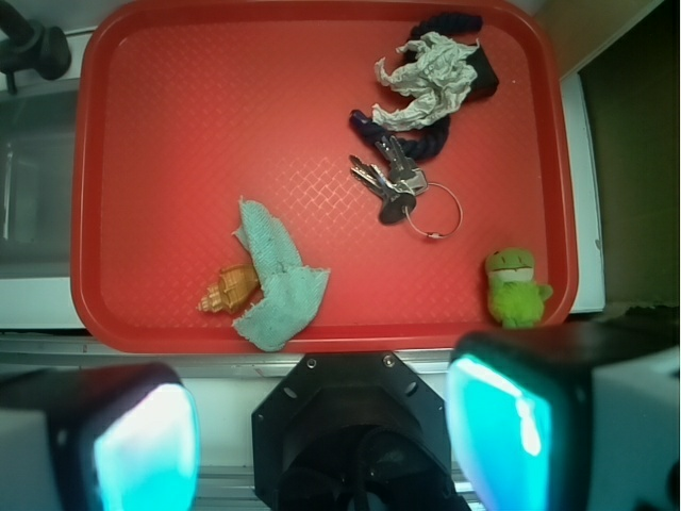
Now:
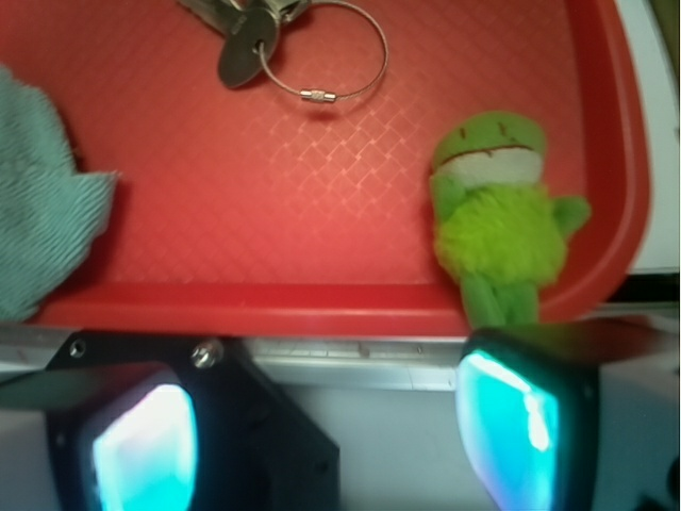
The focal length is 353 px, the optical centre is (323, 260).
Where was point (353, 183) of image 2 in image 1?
[446, 274]
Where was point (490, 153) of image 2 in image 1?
[515, 270]
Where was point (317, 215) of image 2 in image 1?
[430, 290]
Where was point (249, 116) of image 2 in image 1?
[395, 240]
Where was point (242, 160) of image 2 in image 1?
[392, 262]
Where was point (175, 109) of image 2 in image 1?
[356, 235]
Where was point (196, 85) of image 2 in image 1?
[367, 223]
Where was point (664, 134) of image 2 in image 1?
[587, 245]
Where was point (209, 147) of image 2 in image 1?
[375, 255]
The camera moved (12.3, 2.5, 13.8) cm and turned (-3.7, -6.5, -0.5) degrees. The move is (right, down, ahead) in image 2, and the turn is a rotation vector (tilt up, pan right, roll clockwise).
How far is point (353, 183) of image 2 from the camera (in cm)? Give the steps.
In image 1: (446, 274)
Lens distortion: small
Without the rotation = (446, 274) rotated by (3.7, 6.5, 0.5) degrees = (493, 253)
Shift in x = 493 - 353 = 140 px
Pixels from centre = 493 - 323 = 170 px
Depth = (focal length * move right - pixels from centre * move ahead) / shift = (353 * 12.3 - 170 * 13.8) / 140 = (4341.9 - 2346) / 140 = 1995.9 / 140 = 14.3 cm
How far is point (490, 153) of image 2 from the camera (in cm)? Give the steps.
In image 1: (515, 270)
Lens distortion: small
Without the rotation = (515, 270) rotated by (3.7, 6.5, 0.5) degrees = (571, 249)
Shift in y = 249 - 153 = 96 px
Pixels from centre = 249 - 260 = -11 px
Depth = (focal length * move down - pixels from centre * move ahead) / shift = (353 * 2.5 - (-11) * 13.8) / 96 = (882.5 - (-151.8)) / 96 = 1034.3 / 96 = 10.8 cm
